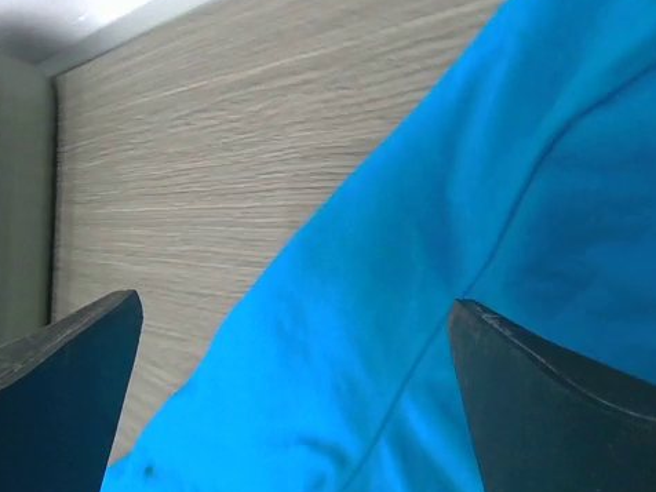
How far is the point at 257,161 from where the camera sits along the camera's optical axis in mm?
253

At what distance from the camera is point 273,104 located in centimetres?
24.6

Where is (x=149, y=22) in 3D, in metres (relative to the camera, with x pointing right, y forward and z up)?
(-0.118, 0.350, 0.148)

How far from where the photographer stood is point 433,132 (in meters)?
0.175

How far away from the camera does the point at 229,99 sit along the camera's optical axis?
0.887 ft

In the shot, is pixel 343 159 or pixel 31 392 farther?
pixel 343 159

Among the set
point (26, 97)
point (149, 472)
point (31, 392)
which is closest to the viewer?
point (31, 392)

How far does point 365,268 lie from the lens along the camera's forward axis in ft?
0.625

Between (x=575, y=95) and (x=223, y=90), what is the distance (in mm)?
179

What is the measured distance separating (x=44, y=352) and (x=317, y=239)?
121 mm

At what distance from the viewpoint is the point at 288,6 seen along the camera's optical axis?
0.795 feet

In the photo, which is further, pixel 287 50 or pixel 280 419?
pixel 287 50

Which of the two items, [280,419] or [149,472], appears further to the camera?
[149,472]

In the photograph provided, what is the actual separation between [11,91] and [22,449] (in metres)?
0.402

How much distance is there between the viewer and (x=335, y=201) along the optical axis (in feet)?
0.658

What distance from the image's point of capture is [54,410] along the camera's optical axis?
9.7cm

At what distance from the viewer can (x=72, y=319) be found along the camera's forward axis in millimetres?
117

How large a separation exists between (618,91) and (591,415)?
0.326ft

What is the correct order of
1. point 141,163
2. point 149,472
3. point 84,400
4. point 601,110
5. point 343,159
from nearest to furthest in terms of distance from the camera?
point 84,400, point 601,110, point 343,159, point 149,472, point 141,163

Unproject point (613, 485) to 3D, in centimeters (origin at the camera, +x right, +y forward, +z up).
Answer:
(3.8, 7.4, -3.2)

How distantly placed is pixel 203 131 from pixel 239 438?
0.517 feet

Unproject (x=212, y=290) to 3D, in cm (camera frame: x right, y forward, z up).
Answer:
(-5.9, 27.3, -2.2)
